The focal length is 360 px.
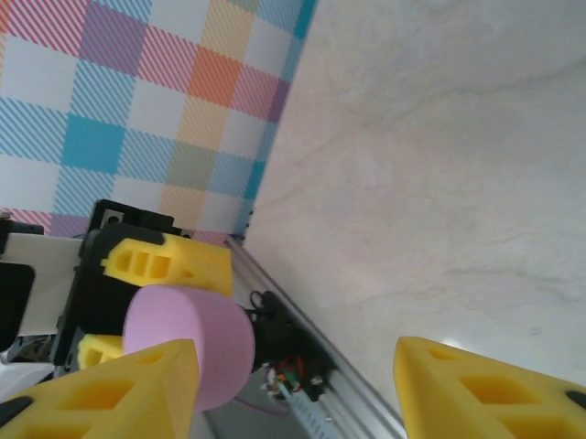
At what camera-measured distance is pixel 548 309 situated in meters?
0.296

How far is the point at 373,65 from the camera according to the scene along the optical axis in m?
0.499

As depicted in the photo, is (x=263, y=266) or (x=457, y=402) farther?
(x=263, y=266)

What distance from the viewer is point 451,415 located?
6.2 centimetres

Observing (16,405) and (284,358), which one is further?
(284,358)

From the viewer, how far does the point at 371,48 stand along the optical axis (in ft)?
1.664

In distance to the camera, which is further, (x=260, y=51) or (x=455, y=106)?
(x=260, y=51)

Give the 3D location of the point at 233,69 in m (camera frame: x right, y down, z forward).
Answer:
(-0.106, -0.287, 0.681)

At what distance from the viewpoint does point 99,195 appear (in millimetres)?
643

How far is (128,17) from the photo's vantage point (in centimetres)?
56.9

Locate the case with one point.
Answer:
(197, 343)

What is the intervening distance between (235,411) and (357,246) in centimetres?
43.1

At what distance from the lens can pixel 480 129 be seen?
14.29 inches

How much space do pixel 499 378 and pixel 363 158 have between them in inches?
17.41

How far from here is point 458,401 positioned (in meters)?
0.060

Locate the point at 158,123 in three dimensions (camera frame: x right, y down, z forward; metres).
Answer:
(-0.235, -0.177, 0.649)

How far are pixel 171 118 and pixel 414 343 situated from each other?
660 mm

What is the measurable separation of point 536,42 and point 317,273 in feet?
1.225
